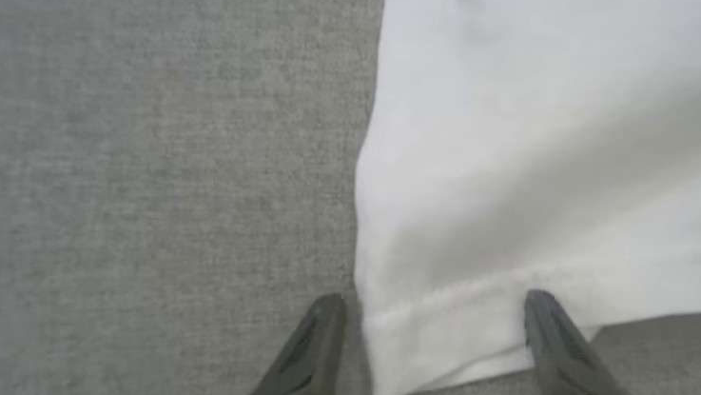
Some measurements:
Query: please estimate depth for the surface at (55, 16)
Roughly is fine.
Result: 123 millimetres
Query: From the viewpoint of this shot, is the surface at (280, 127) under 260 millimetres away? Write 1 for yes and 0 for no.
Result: 1
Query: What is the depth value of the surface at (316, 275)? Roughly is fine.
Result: 100 millimetres
